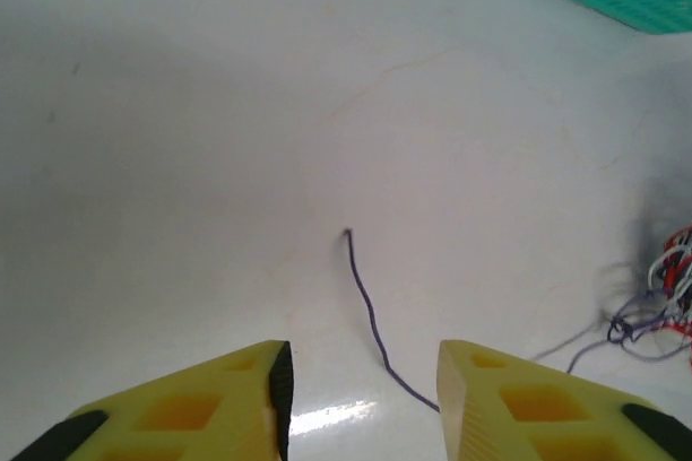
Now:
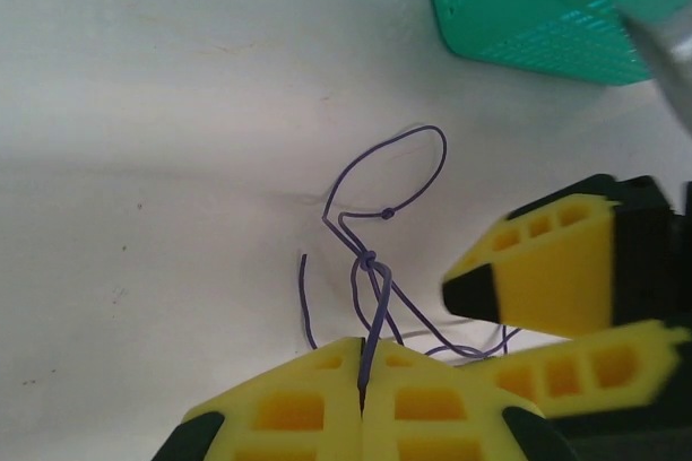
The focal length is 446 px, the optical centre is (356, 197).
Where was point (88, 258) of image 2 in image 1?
[1, 121]
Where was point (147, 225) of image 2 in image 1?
[83, 93]
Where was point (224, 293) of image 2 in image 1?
[172, 189]
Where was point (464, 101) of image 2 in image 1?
[484, 16]
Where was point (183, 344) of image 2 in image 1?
[116, 240]
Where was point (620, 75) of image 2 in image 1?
[660, 19]
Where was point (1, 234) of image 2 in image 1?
out of view
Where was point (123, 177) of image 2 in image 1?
[55, 28]
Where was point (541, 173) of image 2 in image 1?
[550, 115]
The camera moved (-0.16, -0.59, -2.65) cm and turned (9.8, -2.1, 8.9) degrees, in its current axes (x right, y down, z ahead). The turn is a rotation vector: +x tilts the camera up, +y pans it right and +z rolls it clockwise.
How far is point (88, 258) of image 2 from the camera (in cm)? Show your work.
In image 1: (1, 121)
Lens distortion: small
With the camera's turn undone = (1, 121) rotated by (-9.8, 2.1, -8.9) degrees = (27, 251)
Shift in x = 27 − 88 = -61 px
Pixels from centre = 27 − 356 = -329 px
Depth = (focal length × move right − pixels from centre × move ahead) ÷ shift = (446 × (-0.16) − (-329) × (-2.65)) ÷ (-61) = (-71.36 − 871.85) ÷ (-61) = -943.21 ÷ (-61) = 15.5 cm
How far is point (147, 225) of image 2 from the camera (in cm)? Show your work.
In image 1: (83, 93)
Lens distortion: small
With the camera's turn undone = (83, 93) rotated by (-9.8, 2.1, -8.9) degrees = (103, 212)
Shift in x = 103 − 147 = -44 px
Pixels from centre = 103 − 356 = -253 px
Depth = (focal length × move right − pixels from centre × move ahead) ÷ shift = (446 × (-0.16) − (-253) × (-2.65)) ÷ (-44) = (-71.36 − 670.45) ÷ (-44) = -741.81 ÷ (-44) = 16.9 cm
